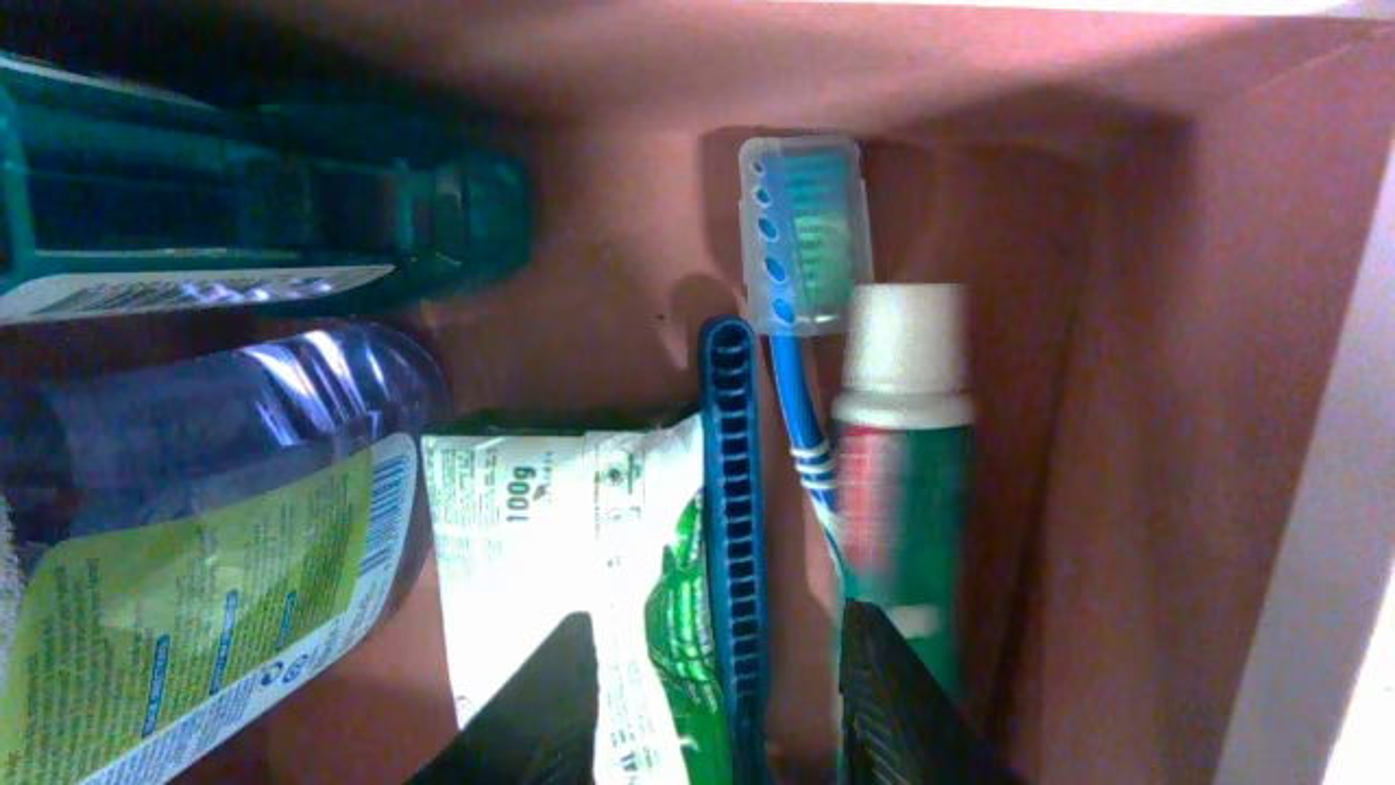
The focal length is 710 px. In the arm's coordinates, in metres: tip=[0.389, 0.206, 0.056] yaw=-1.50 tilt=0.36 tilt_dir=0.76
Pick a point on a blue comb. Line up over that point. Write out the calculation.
Blue comb: at (733, 504)
Going straight down, the gripper lands at: (751, 525)
Gap right in the picture ≈ -0.004 m
Gap up in the picture ≈ 0.003 m
Picture right, in the arm's axes = (cos(yaw), sin(yaw)) = (cos(-1.50), sin(-1.50)) = (0.071, -0.997)
Picture up, in the arm's axes = (-sin(yaw), cos(yaw)) = (0.997, 0.071)
Move = gap right × picture right + gap up × picture up = -0.004 × (0.071, -0.997) + 0.003 × (0.997, 0.071) = (0.003, 0.004) m
Target = tip + move = (0.389, 0.206) + (0.003, 0.004) = (0.392, 0.210) m
Distance to move = √(0.003² + 0.004²) = 0.005 m
Lined up already (within 0.02 m)? 0.005 < 0.02, so yes
